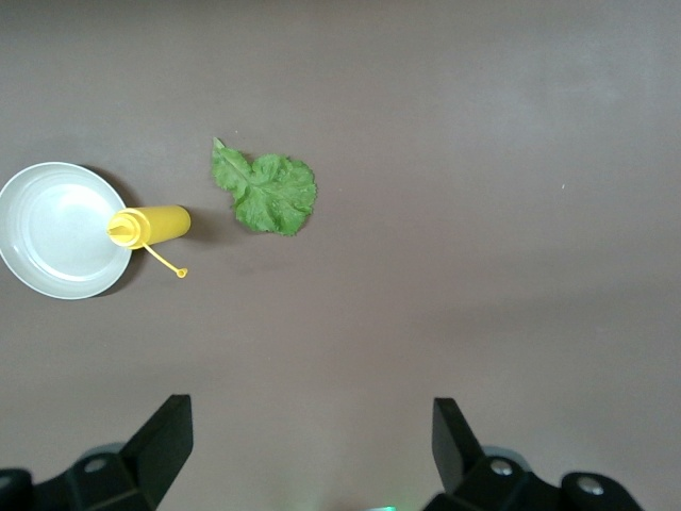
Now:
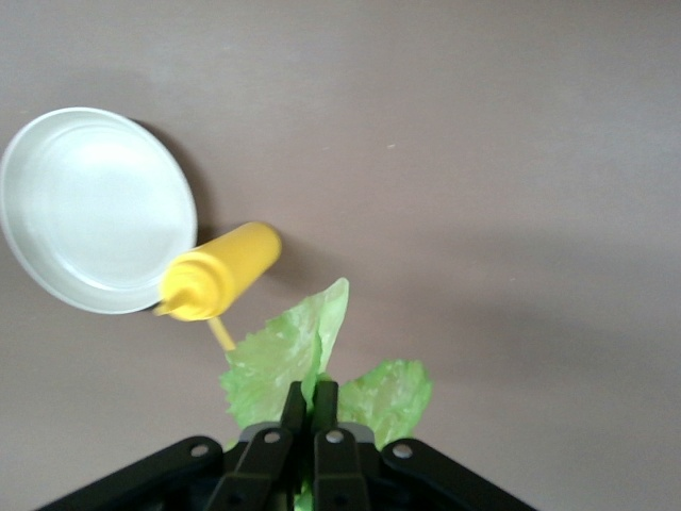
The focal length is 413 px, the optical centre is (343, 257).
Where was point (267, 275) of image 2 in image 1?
[185, 238]
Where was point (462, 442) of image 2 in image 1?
[352, 313]
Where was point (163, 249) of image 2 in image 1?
[113, 242]
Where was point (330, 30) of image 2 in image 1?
[178, 76]
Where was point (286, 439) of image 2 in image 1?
on the gripper
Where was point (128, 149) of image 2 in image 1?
[73, 183]
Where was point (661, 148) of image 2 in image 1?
[390, 87]
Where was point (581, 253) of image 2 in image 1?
[373, 162]
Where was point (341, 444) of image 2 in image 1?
on the gripper
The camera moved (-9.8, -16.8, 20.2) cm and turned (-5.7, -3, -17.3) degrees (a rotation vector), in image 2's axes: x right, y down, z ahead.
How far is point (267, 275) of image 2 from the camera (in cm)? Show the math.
In image 1: (185, 238)
Lens distortion: small
With the camera's turn undone = (185, 238) rotated by (5.7, 3, 17.3) degrees = (226, 155)
Disparity in y = 155 - 275 = -120 px
Pixels from centre = 155 - 257 = -102 px
Depth = (focal length × move down - pixels from centre × move ahead) / disparity = (413 × (-16.8) - (-102) × 20.2) / (-120) = (-6938.4 - (-2060.4)) / (-120) = -4878 / (-120) = 40.6 cm
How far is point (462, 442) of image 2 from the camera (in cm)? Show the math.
In image 1: (352, 313)
Lens distortion: small
With the camera's turn undone = (352, 313) rotated by (5.7, 3, 17.3) degrees = (362, 276)
Disparity in y = 276 - 442 = -166 px
Pixels from centre = 276 - 257 = 19 px
Depth = (focal length × move down - pixels from centre × move ahead) / disparity = (413 × (-16.8) - 19 × 20.2) / (-166) = (-6938.4 - 383.8) / (-166) = -7322.2 / (-166) = 44.1 cm
